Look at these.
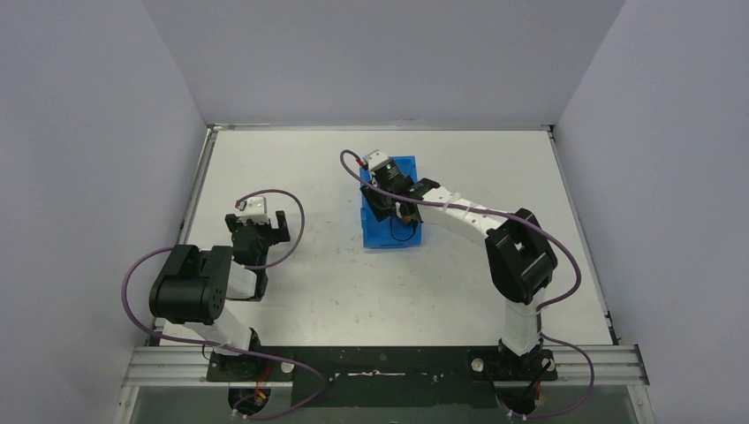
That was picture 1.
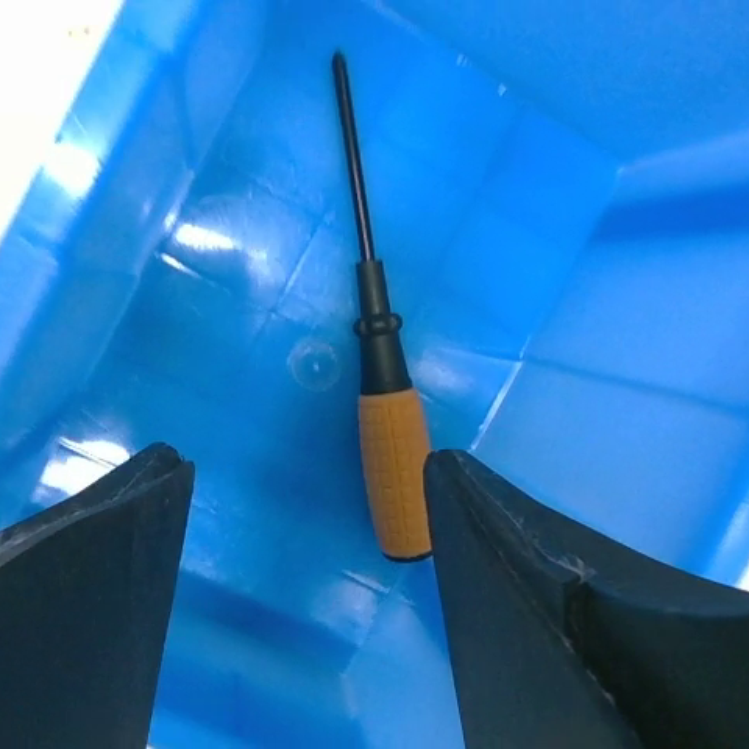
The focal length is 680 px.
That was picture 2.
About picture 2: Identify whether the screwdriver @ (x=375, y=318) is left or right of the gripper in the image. With respect to the fingers, the screwdriver @ (x=375, y=318) is located on the right.
